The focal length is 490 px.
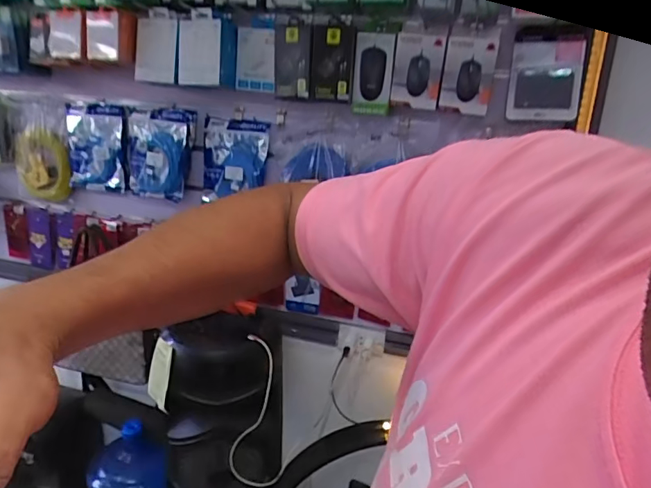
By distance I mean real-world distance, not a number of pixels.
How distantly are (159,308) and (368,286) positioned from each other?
5.74 inches

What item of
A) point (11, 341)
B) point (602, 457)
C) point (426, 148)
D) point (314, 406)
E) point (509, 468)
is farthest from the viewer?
point (314, 406)

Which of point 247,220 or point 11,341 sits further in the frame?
point 247,220

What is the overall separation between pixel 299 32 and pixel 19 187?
0.876 metres

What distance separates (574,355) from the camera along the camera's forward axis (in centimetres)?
20.1

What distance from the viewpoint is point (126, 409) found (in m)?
1.436

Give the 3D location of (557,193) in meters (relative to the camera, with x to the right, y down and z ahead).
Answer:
(0.116, -0.025, 0.244)

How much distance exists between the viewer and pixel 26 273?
1421 mm

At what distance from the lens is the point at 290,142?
112.3 centimetres

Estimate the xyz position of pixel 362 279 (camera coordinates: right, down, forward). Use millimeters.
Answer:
(26, 26, 350)

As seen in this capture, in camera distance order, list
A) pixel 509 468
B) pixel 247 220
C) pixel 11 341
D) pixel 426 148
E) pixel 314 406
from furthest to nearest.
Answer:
pixel 314 406 → pixel 426 148 → pixel 247 220 → pixel 11 341 → pixel 509 468

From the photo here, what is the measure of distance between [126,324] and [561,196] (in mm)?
267

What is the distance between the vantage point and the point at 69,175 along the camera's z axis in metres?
1.220

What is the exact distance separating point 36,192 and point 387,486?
1.303m

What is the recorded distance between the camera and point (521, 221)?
246 mm

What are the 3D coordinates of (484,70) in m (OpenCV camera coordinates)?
(0.301, -0.328, 0.924)

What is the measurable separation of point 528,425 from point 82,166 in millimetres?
1247

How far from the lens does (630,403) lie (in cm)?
17.0

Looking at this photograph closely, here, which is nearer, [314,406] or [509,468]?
[509,468]

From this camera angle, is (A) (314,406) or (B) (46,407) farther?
(A) (314,406)

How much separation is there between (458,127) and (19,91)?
99.8cm

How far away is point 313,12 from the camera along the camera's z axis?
1.000 metres

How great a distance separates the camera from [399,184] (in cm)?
33.4
